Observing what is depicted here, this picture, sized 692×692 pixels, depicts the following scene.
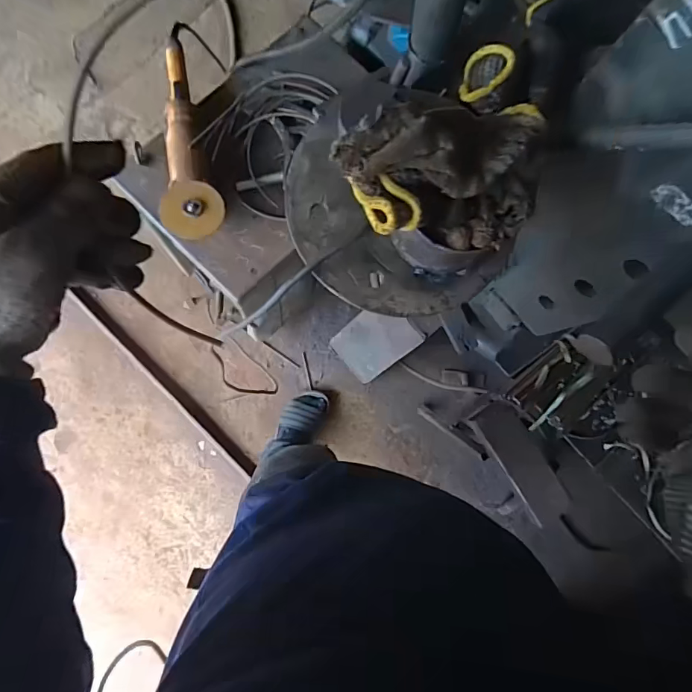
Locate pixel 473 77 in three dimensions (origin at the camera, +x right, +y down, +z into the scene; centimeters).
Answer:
(14.5, -30.5, 51.3)

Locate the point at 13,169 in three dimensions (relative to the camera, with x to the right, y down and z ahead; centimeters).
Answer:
(-19.0, -10.1, 25.8)

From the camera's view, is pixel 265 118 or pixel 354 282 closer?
pixel 354 282

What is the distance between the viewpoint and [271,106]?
806 mm

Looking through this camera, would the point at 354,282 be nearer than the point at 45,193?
No

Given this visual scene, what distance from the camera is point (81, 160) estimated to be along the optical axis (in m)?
0.273

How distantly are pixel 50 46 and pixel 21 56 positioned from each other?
86mm

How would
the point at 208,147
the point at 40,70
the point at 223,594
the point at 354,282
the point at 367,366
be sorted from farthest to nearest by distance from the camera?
the point at 40,70
the point at 367,366
the point at 208,147
the point at 354,282
the point at 223,594

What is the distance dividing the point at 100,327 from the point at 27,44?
0.897 meters

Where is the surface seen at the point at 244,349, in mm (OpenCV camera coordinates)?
(-278, 9, 1233)

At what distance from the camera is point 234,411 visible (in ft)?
4.050

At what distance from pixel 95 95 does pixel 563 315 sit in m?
1.453

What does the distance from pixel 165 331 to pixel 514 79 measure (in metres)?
1.033

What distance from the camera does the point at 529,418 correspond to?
0.940 meters

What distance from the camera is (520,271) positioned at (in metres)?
0.744

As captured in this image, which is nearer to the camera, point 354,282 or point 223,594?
point 223,594

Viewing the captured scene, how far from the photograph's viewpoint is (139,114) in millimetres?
1338

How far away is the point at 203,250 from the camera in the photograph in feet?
2.498

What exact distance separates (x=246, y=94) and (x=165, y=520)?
1.070 meters

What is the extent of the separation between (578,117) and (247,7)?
1291 millimetres

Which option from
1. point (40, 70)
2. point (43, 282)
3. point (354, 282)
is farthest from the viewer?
point (40, 70)

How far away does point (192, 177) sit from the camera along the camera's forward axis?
728 millimetres

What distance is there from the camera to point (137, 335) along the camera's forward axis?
4.033 feet
